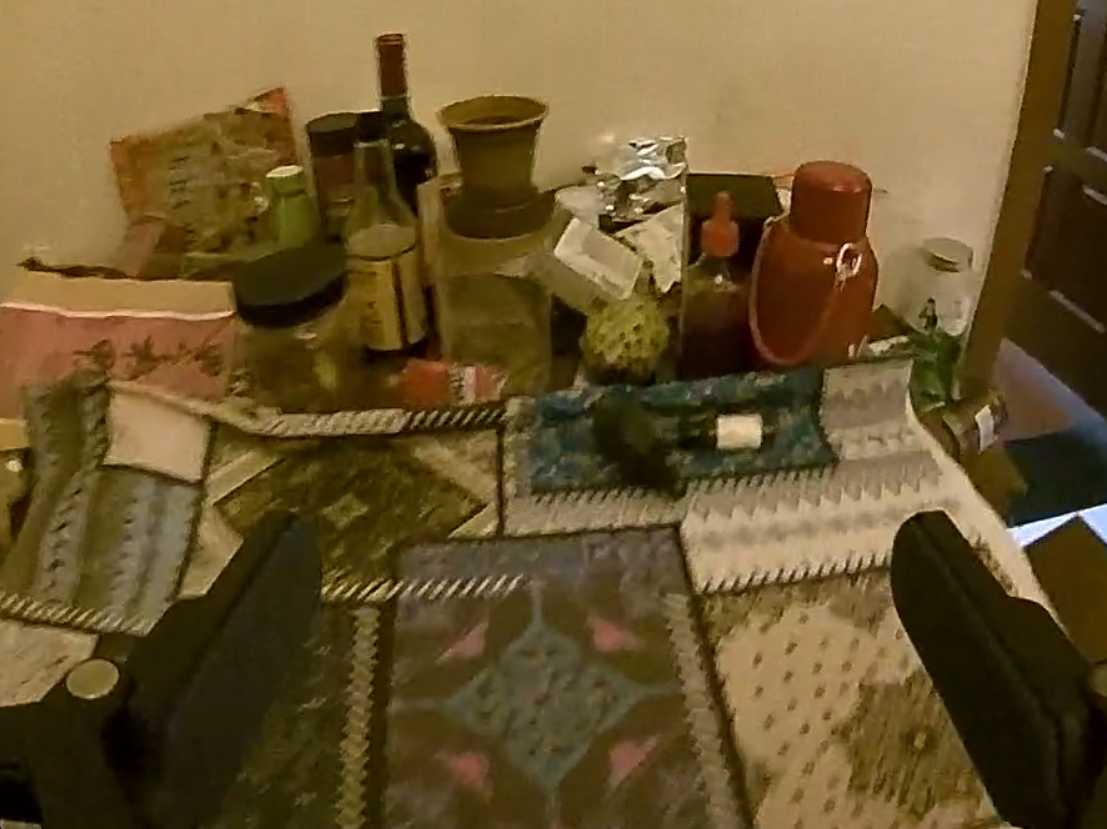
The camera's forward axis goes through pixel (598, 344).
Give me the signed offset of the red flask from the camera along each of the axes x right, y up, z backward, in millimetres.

(159, 31, -573)

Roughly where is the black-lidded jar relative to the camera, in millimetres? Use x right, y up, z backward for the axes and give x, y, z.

(-224, -6, -512)

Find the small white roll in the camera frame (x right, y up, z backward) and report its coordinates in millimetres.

(102, -93, -577)

